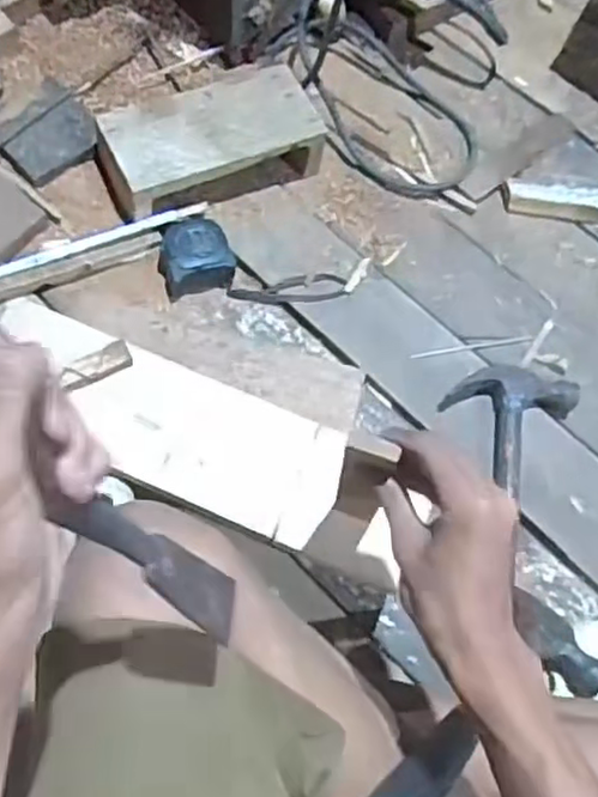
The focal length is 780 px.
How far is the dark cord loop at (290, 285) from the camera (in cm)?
79.7
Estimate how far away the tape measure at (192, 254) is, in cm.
78.5
